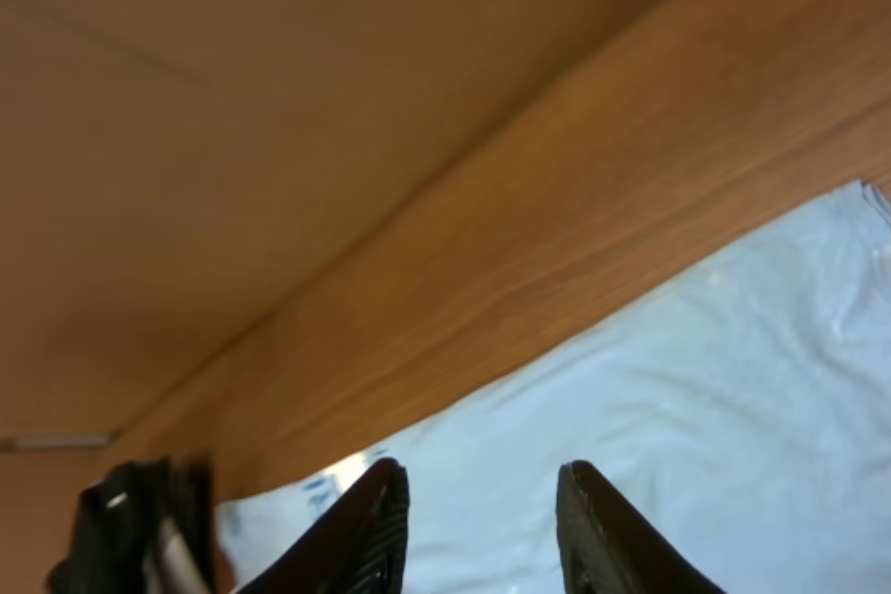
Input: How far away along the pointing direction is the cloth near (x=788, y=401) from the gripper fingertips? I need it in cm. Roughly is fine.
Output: 18
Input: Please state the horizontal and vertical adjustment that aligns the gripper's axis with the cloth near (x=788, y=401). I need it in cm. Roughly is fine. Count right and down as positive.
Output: [17, 12]
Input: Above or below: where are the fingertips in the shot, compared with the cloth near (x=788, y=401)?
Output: below
